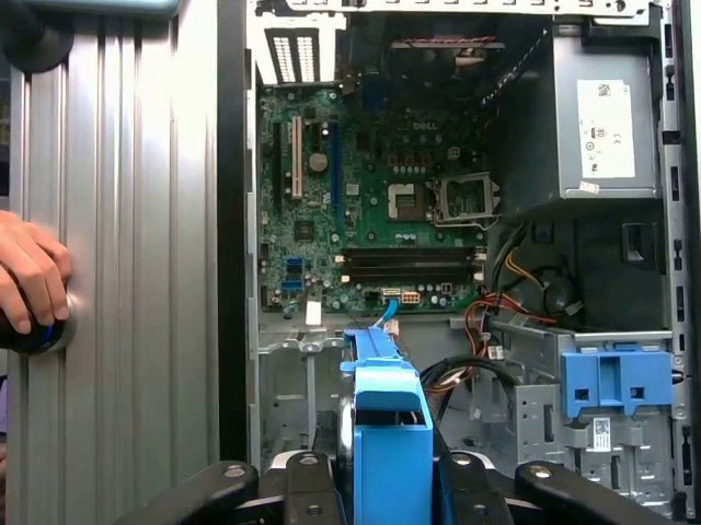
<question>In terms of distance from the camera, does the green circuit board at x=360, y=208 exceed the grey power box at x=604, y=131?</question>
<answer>yes</answer>
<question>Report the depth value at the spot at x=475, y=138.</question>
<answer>approximately 47.2 cm</answer>
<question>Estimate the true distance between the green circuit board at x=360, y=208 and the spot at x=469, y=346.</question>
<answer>approximately 19.3 cm</answer>
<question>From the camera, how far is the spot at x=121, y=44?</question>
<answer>approximately 48.1 cm</answer>
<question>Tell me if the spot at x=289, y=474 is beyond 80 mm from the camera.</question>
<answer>yes</answer>
